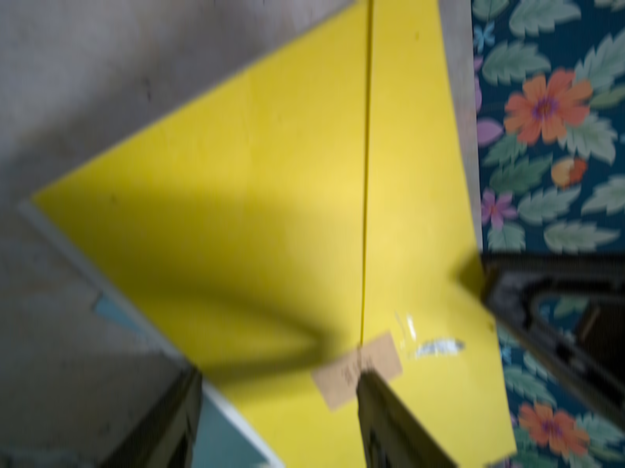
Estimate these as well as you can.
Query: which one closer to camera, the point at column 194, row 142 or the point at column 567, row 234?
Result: The point at column 194, row 142 is the nearer one.
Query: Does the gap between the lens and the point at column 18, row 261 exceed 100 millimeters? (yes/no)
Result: no
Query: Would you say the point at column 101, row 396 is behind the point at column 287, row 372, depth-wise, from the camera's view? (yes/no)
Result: no
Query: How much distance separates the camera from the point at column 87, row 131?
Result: About 70 millimeters.
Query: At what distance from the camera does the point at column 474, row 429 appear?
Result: The point at column 474, row 429 sits about 148 millimeters away.
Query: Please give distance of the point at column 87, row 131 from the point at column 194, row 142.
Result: About 34 millimeters.
